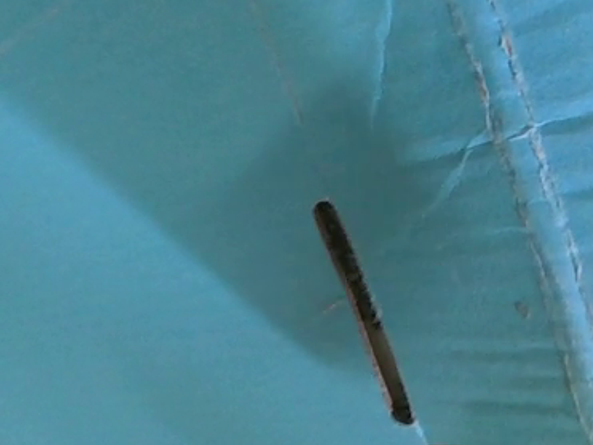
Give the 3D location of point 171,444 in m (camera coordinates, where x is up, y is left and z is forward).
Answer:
(-0.053, 0.030, 0.147)

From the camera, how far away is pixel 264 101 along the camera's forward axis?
99 millimetres

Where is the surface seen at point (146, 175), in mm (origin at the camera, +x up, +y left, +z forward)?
(9, 28, 117)

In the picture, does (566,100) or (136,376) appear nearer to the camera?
(566,100)

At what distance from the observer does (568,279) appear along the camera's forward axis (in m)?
0.086

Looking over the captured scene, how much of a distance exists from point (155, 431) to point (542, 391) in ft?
0.304

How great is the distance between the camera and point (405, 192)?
93 mm

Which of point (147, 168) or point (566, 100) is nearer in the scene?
point (566, 100)

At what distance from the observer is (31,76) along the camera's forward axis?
0.123 metres

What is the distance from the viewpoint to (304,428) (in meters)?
0.122

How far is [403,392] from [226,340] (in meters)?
0.037

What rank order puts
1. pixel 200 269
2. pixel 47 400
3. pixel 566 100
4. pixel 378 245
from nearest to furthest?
pixel 566 100
pixel 378 245
pixel 200 269
pixel 47 400

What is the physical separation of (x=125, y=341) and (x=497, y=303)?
8.5cm

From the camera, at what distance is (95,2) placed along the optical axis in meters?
0.108

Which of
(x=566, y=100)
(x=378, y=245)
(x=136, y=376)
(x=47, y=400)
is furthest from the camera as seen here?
(x=47, y=400)

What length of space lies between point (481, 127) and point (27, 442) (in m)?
0.166

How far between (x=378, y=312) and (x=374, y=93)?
0.118 ft

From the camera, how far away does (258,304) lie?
4.55 inches

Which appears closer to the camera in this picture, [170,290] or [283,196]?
[283,196]

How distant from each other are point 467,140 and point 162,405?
0.313 feet

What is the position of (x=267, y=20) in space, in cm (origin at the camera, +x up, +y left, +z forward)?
(3.0, 0.4, 9.3)

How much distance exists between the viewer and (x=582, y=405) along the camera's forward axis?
0.091m

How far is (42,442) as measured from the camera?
0.180 m
